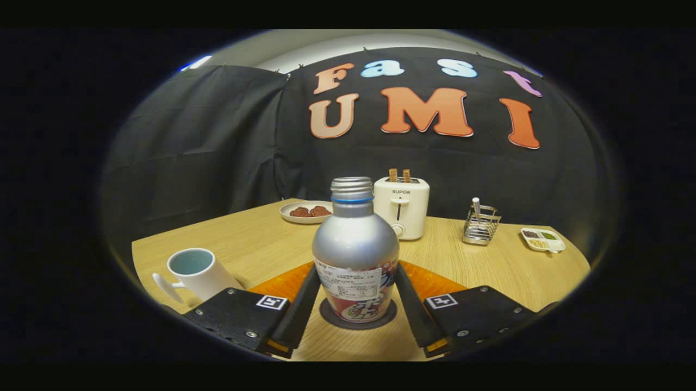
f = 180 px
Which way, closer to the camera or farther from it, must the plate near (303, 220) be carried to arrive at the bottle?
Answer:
closer
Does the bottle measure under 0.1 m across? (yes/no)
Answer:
Yes.
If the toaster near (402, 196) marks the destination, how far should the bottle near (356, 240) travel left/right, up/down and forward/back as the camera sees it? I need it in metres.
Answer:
right by 0.108, up by 0.043, forward by 0.282
